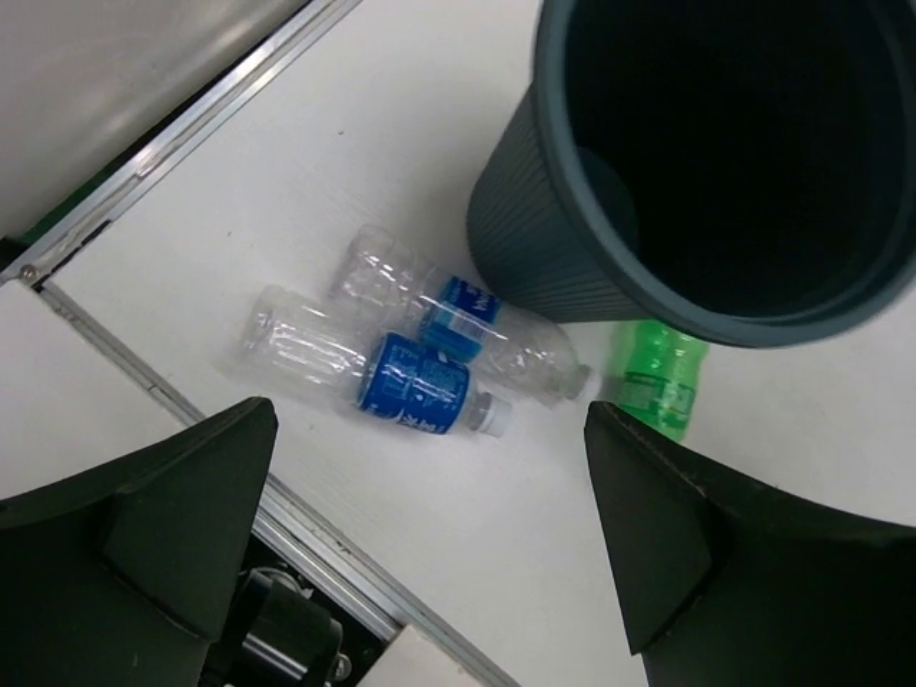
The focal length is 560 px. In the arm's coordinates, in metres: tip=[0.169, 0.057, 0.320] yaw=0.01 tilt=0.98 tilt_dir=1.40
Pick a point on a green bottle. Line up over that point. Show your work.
Green bottle: at (660, 375)
Spot straight below the gripper: (342, 397)
Offset right in the picture ≈ 0.257 m
Offset up in the picture ≈ 0.019 m
Picture right, in the arm's axes = (cos(yaw), sin(yaw)) = (cos(0.01), sin(0.01)) = (1.000, 0.010)
Picture up, in the arm's axes = (-sin(yaw), cos(yaw)) = (-0.010, 1.000)
Move = offset right × picture right + offset up × picture up = 0.257 × (1.000, 0.010) + 0.019 × (-0.010, 1.000) = (0.257, 0.022) m
Goal = tip + move = (0.169, 0.057) + (0.257, 0.022) = (0.426, 0.079) m
Distance to move = √(0.257² + 0.022²) = 0.258 m
Lined up already (within 0.02 m)? 0.258 ≥ 0.02, so no
